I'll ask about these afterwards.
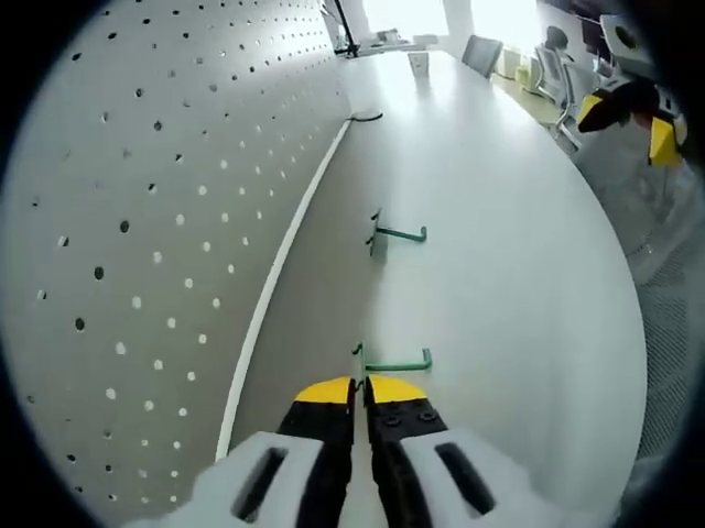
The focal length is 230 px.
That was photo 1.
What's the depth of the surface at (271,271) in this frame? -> 189 millimeters.
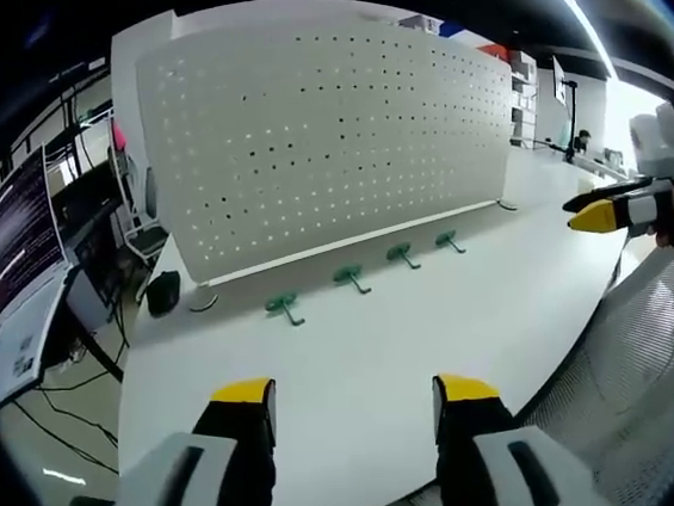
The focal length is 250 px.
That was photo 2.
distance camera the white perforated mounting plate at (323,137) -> 330 millimeters.
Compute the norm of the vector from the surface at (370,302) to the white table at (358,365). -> 92 millimeters.
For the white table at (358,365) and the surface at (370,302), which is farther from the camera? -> The surface at (370,302).
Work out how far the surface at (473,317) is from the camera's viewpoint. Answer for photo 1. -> 139 millimeters.
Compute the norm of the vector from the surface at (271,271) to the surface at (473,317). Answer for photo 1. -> 160 millimeters.
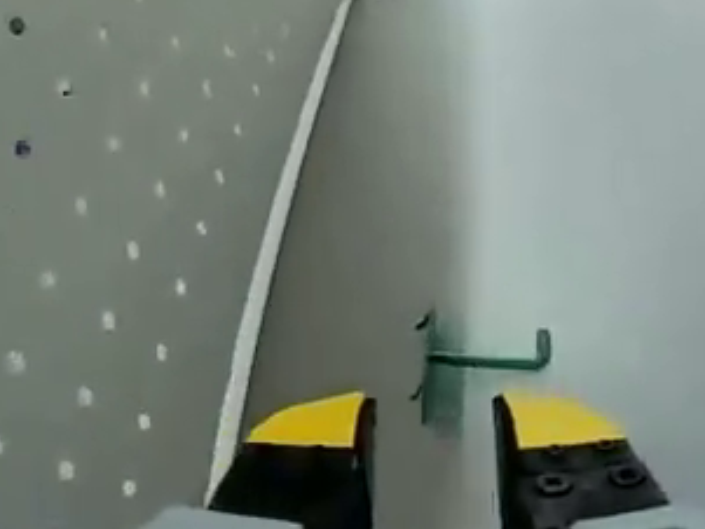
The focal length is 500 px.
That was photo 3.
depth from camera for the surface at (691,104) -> 176 millimeters.
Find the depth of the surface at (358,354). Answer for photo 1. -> 144 millimeters.
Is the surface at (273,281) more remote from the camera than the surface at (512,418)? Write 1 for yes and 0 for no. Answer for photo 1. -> 1
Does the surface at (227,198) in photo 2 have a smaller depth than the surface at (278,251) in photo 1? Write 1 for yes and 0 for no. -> 0
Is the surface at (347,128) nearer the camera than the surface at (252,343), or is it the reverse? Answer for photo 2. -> The surface at (252,343).
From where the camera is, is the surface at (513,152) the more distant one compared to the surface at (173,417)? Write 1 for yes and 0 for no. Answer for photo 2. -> 1
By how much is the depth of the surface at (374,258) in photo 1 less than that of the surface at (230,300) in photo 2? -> 155 millimeters.
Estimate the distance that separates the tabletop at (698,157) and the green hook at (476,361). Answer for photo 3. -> 123 millimeters.
